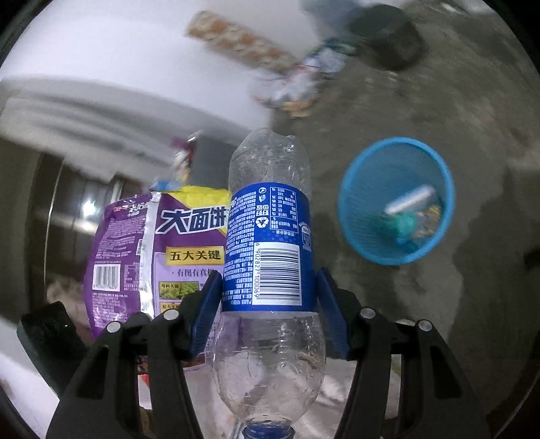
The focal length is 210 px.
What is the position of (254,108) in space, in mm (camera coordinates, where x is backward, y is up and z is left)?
(-1275, 785, 91)

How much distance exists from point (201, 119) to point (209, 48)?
1.902ft

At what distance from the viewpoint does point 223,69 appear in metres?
1.130

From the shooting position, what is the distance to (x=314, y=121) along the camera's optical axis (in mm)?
923

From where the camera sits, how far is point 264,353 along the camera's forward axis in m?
0.074

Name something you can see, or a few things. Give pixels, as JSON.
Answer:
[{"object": "blue mesh trash basket", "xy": [435, 168]}, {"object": "empty clear Pepsi bottle", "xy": [268, 250]}]

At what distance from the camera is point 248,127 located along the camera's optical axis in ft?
4.172

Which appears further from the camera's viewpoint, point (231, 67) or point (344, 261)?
point (231, 67)

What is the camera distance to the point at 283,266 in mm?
98

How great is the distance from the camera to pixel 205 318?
0.259 feet

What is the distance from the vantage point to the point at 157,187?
1042mm

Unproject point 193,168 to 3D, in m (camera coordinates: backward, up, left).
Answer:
(-1.150, 0.326, 0.441)

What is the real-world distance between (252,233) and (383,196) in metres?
0.481

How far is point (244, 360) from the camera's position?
0.073m

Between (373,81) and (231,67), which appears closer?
(373,81)

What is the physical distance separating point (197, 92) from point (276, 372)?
1.401 metres

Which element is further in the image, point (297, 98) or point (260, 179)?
point (297, 98)

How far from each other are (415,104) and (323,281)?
2.399ft
